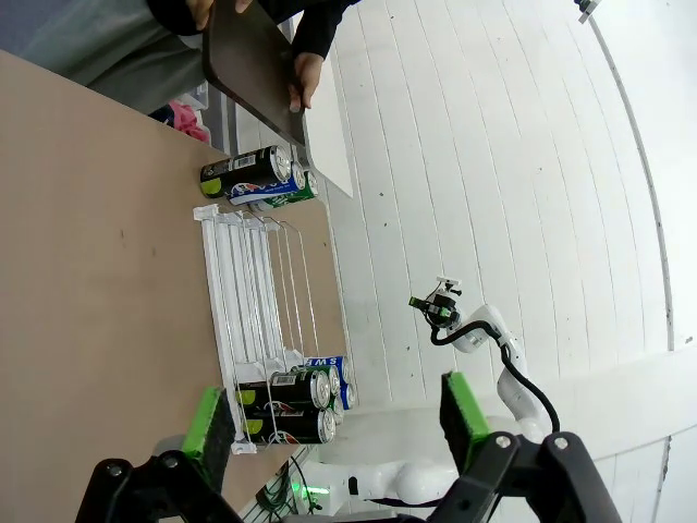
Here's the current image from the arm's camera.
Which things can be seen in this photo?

Drink cans, a white wire rack, a brown tabletop, a robot arm, gripper fingers with green pads, and a person holding a dark flat object.

Work out how far the spot at (166, 119) is from the camera's viewpoint. Tell me briefly.

Roughly 59.4 inches from the viewpoint.

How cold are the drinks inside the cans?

Can't tell from a photo.

What is the true 3D distance from the spot at (223, 442) to the rack at (256, 295)? Answer in a sentence.

I get 22.7 inches.

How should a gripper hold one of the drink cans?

Gently around its sides, without crushing it.

